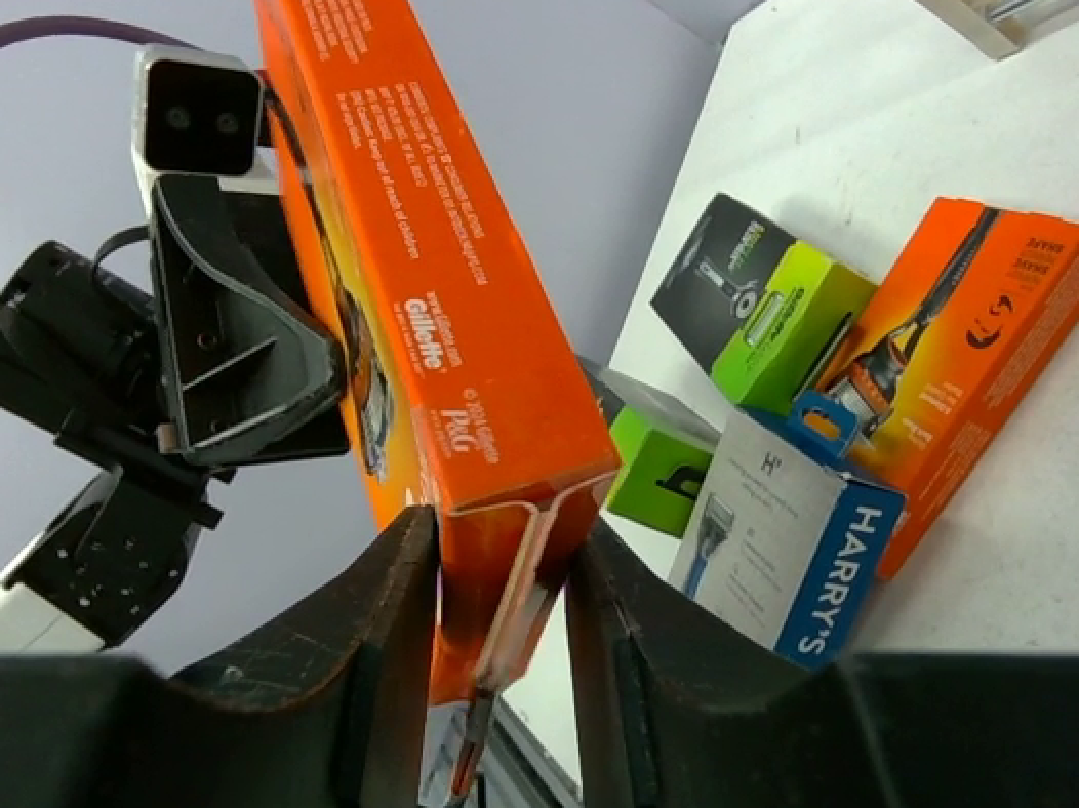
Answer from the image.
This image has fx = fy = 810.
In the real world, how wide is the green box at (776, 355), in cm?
roughly 5.3 centimetres
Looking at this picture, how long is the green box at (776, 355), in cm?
roughly 9.1 centimetres
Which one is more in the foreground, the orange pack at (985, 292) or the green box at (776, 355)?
the orange pack
